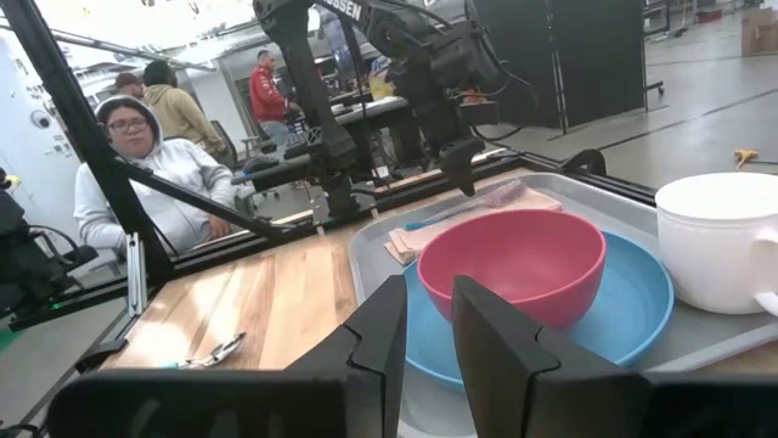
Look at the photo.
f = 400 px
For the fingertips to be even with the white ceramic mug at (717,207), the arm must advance 18 cm.
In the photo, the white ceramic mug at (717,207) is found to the right of the gripper.
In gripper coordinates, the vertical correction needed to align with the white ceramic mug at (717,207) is 4 cm down.
